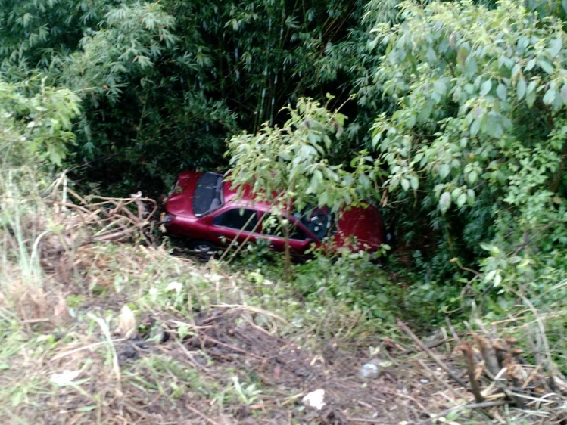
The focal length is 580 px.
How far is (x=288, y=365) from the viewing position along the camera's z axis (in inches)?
158

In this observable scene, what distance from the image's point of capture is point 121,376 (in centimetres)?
345

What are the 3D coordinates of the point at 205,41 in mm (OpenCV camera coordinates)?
(-1470, -3217, 10796)

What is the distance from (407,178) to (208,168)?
19.4 feet

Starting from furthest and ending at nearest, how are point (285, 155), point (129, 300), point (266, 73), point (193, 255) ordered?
point (266, 73), point (193, 255), point (285, 155), point (129, 300)

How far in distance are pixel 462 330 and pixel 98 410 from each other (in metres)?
3.15

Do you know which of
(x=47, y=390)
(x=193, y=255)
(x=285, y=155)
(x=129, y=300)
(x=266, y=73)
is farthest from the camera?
(x=266, y=73)

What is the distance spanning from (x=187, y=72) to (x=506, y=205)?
665cm

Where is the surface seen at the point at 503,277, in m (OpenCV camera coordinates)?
(1.89, 0.56, 5.05)

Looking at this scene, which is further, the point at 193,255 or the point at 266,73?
the point at 266,73

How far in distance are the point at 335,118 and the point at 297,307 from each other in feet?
7.35

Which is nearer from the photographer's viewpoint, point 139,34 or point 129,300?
point 129,300

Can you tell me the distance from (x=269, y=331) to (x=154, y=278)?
1070mm

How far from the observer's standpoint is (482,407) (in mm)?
3759

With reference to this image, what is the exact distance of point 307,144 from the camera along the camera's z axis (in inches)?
241

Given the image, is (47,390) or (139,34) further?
(139,34)

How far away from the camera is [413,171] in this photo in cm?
581

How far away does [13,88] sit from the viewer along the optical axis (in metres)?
6.24

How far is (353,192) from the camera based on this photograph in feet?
20.4

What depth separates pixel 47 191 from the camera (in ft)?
16.9

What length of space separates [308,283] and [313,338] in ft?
6.26

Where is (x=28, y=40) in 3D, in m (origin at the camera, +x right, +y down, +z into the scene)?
(-4.04, -2.73, 8.96)

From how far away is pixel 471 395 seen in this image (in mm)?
3929
